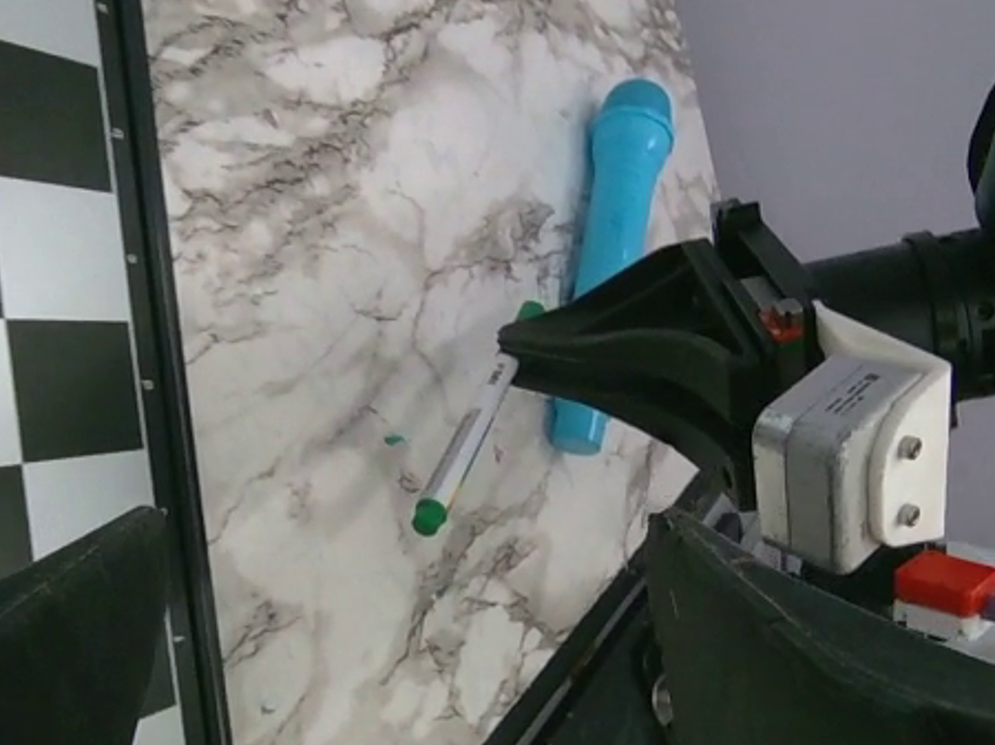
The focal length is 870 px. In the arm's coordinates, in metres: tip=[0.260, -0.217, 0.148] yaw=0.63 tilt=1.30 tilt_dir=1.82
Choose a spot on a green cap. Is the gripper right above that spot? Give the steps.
Green cap: at (430, 513)
Where the gripper would land: (22, 562)
Error right in the image ≈ 0.100 m
Error up in the image ≈ 0.017 m
Image right, in the arm's axes = (cos(yaw), sin(yaw)) = (cos(0.63), sin(0.63)) = (0.808, 0.589)
Image up, in the arm's axes = (-sin(yaw), cos(yaw)) = (-0.589, 0.808)
Move = error right · image right + error up · image up = 0.100 · (0.808, 0.589) + 0.017 · (-0.589, 0.808) = (0.071, 0.073) m
Target = tip + move = (0.260, -0.217) + (0.071, 0.073) = (0.331, -0.144) m
Length of the move = √(0.071² + 0.073²) = 0.102 m
Lined up (within 0.02 m)? 0.102 ≥ 0.02, so no
